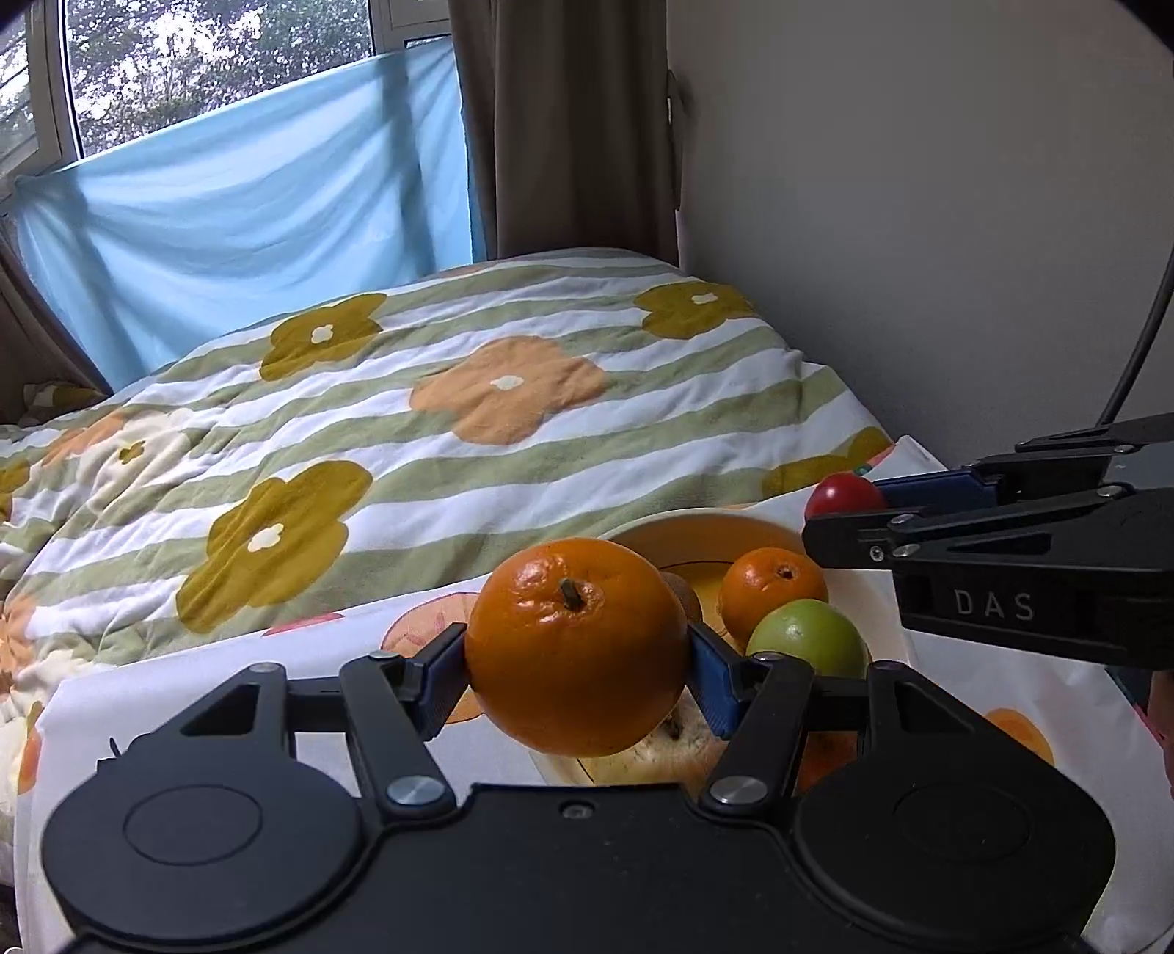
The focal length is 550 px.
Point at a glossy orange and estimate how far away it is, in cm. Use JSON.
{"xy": [577, 646], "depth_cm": 11.5}
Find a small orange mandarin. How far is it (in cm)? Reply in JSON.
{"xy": [773, 584], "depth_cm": 25.1}
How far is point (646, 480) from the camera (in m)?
0.64
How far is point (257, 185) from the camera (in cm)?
102.4
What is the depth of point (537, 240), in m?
1.28
